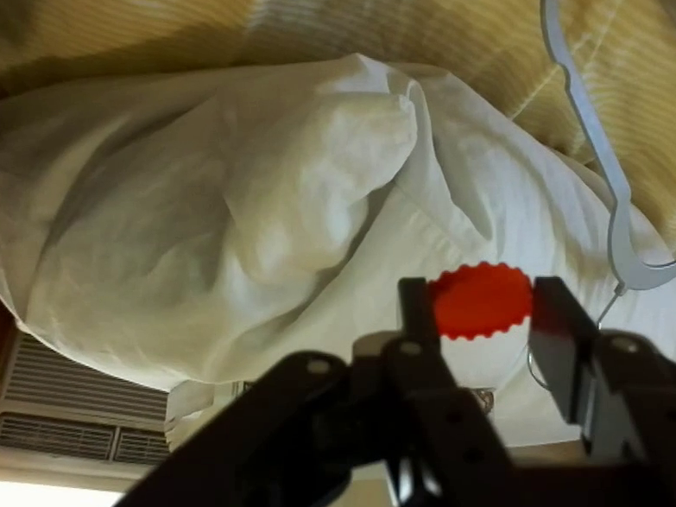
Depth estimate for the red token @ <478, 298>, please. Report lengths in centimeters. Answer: The red token @ <478, 298> sits about 16.4 centimeters away.
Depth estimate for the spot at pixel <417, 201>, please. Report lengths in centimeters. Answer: The spot at pixel <417, 201> sits about 30.0 centimeters away.
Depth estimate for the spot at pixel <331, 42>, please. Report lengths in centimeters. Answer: The spot at pixel <331, 42> sits about 38.4 centimeters away.
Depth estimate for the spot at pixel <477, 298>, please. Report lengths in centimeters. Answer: The spot at pixel <477, 298> sits about 16.4 centimeters away.
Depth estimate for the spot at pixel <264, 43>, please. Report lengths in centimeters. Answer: The spot at pixel <264, 43> sits about 38.4 centimeters away.
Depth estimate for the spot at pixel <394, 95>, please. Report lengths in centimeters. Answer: The spot at pixel <394, 95> sits about 26.1 centimeters away.
